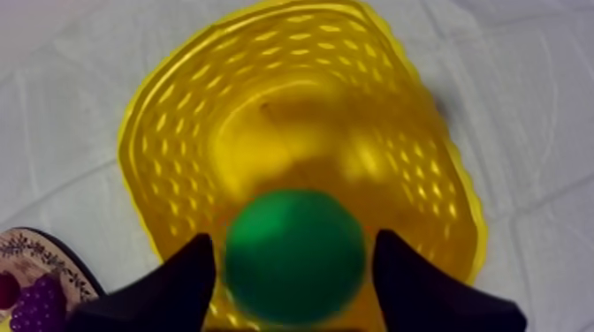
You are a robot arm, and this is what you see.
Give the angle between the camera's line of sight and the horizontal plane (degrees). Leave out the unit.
82
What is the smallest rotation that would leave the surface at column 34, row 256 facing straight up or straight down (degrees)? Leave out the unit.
8
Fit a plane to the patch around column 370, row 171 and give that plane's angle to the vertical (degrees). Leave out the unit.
88
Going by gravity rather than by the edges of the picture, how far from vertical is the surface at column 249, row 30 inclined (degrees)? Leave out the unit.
4
